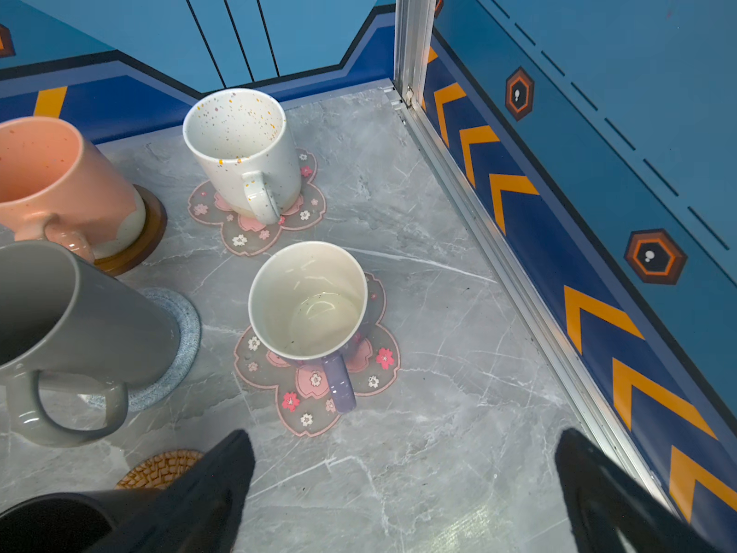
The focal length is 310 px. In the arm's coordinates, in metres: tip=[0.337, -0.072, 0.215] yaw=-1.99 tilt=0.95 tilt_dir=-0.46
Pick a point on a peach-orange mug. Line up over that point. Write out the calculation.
Peach-orange mug: pixel (38, 173)
Spot straight below the gripper: (386, 443)
Gap right in the picture ≈ -0.327 m
Gap up in the picture ≈ 0.209 m
Picture right, in the arm's axes = (cos(yaw), sin(yaw)) = (cos(-1.99), sin(-1.99)) = (-0.407, -0.913)
Picture up, in the arm's axes = (-sin(yaw), cos(yaw)) = (0.913, -0.407)
Move = gap right × picture right + gap up × picture up = -0.327 × (-0.407, -0.913) + 0.209 × (0.913, -0.407) = (0.324, 0.213) m
Goal = tip + move = (0.337, -0.072) + (0.324, 0.213) = (0.661, 0.141) m
Length of the move = √(0.324² + 0.213²) = 0.388 m
Lined up before the move (within 0.02 m)? 0.388 ≥ 0.02, so no
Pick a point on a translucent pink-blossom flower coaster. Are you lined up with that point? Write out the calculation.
Translucent pink-blossom flower coaster: pixel (249, 237)
Spot straight below the gripper: (386, 443)
Gap right in the picture ≈ -0.155 m
Gap up in the picture ≈ 0.191 m
Picture right, in the arm's axes = (cos(yaw), sin(yaw)) = (cos(-1.99), sin(-1.99)) = (-0.407, -0.913)
Picture up, in the arm's axes = (-sin(yaw), cos(yaw)) = (0.913, -0.407)
Move = gap right × picture right + gap up × picture up = -0.155 × (-0.407, -0.913) + 0.191 × (0.913, -0.407) = (0.237, 0.064) m
Goal = tip + move = (0.337, -0.072) + (0.237, 0.064) = (0.574, -0.008) m
Length of the move = √(0.237² + 0.064²) = 0.245 m
Lined up (within 0.02 m)? 0.245 ≥ 0.02, so no
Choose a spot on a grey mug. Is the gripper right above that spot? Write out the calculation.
Grey mug: pixel (68, 331)
Spot straight below the gripper: (386, 443)
Gap right in the picture ≈ -0.190 m
Gap up in the picture ≈ 0.056 m
Picture right, in the arm's axes = (cos(yaw), sin(yaw)) = (cos(-1.99), sin(-1.99)) = (-0.407, -0.913)
Picture up, in the arm's axes = (-sin(yaw), cos(yaw)) = (0.913, -0.407)
Move = gap right × picture right + gap up × picture up = -0.190 × (-0.407, -0.913) + 0.056 × (0.913, -0.407) = (0.128, 0.151) m
Goal = tip + move = (0.337, -0.072) + (0.128, 0.151) = (0.465, 0.079) m
Length of the move = √(0.128² + 0.151²) = 0.198 m
Lined up (within 0.02 m)? 0.198 ≥ 0.02, so no
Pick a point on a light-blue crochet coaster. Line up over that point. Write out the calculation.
Light-blue crochet coaster: pixel (166, 298)
Spot straight below the gripper: (386, 443)
Gap right in the picture ≈ -0.218 m
Gap up in the picture ≈ 0.120 m
Picture right, in the arm's axes = (cos(yaw), sin(yaw)) = (cos(-1.99), sin(-1.99)) = (-0.407, -0.913)
Picture up, in the arm's axes = (-sin(yaw), cos(yaw)) = (0.913, -0.407)
Move = gap right × picture right + gap up × picture up = -0.218 × (-0.407, -0.913) + 0.120 × (0.913, -0.407) = (0.198, 0.150) m
Goal = tip + move = (0.337, -0.072) + (0.198, 0.150) = (0.535, 0.078) m
Length of the move = √(0.198² + 0.150²) = 0.248 m
Lined up before the move (within 0.02 m)? 0.248 ≥ 0.02, so no
